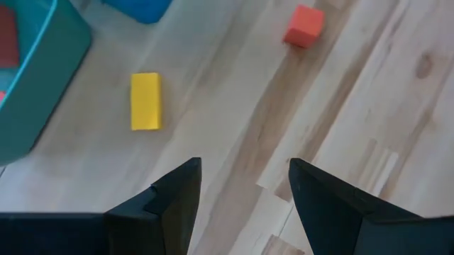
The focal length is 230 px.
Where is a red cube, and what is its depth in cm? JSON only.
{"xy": [305, 26], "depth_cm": 23.7}
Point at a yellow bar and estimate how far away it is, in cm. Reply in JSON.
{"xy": [145, 100], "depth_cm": 24.2}
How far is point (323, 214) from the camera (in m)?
0.08
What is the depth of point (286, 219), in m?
0.26
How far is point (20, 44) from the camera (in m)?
0.25
